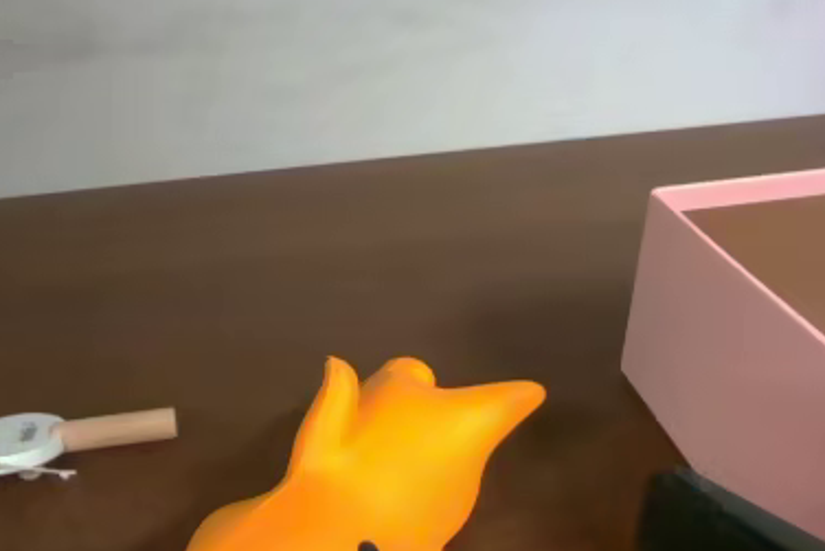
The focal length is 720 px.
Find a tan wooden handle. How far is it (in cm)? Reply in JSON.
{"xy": [141, 426], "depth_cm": 34.1}
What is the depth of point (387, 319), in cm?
41.8
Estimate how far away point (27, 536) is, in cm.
30.6
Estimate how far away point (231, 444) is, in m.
0.343
